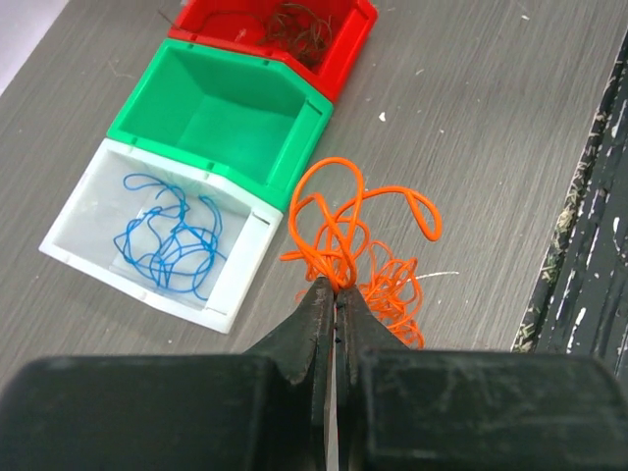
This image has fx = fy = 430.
> Depth of the surface at <60, 226> from the viewer? Answer in cm.
39.6 cm
> Estimate depth: the surface at <26, 334>. Answer in cm.
46.2 cm
> Between the surface at <26, 334> and the surface at <41, 136>, what's the distance? Answer in cm.
25.0 cm
> What's farther from the viewpoint: the surface at <41, 136> or the surface at <7, 379>?
The surface at <41, 136>
> Straight-line distance, the surface at <7, 379> to the surface at <207, 150>? Answer in cm.
31.3 cm
